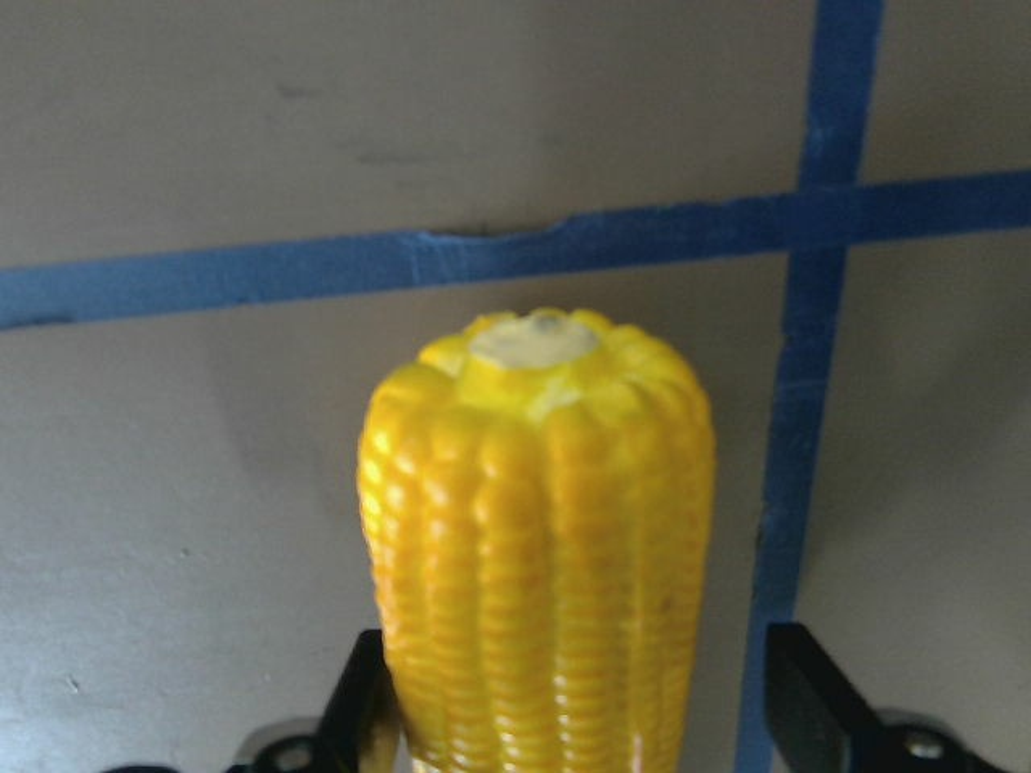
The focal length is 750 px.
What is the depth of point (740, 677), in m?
0.173
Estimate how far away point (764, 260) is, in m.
0.123
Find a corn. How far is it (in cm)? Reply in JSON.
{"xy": [538, 458], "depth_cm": 9.2}
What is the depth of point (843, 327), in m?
0.131
